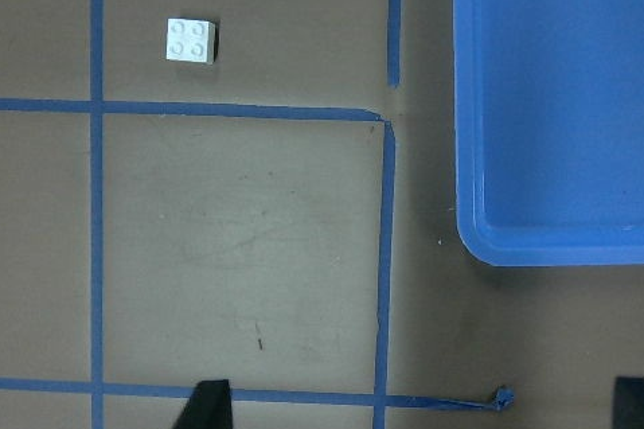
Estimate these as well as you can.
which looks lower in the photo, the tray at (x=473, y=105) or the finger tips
the finger tips

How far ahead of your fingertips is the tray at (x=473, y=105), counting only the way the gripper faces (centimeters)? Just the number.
32

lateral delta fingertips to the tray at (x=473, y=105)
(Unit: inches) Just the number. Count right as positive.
+2

